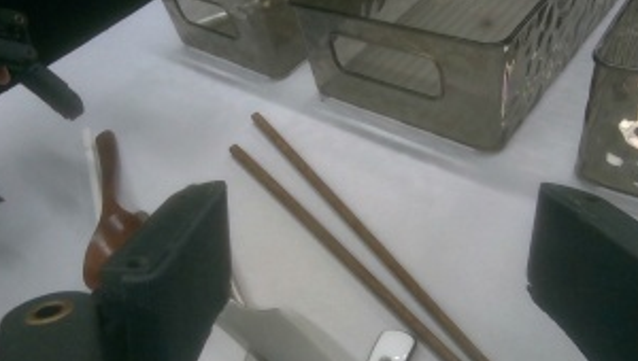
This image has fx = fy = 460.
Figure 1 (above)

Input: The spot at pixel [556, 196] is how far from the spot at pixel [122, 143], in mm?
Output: 358
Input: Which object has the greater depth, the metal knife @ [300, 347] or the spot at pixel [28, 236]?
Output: spot at pixel [28, 236]
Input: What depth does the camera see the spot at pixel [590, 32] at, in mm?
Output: 319
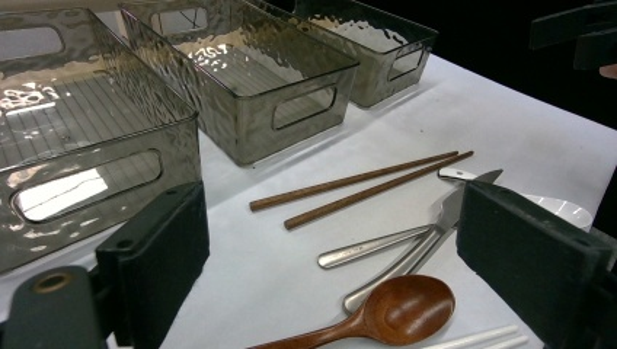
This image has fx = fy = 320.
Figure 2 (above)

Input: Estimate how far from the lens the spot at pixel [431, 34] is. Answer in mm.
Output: 453
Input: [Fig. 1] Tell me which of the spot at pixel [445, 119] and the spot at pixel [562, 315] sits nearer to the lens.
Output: spot at pixel [562, 315]
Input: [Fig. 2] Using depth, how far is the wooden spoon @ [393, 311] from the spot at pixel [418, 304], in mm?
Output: 18
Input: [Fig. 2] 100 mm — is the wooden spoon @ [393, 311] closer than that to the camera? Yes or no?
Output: no
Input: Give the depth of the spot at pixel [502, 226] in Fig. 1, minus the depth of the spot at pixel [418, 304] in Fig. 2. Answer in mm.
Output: 32
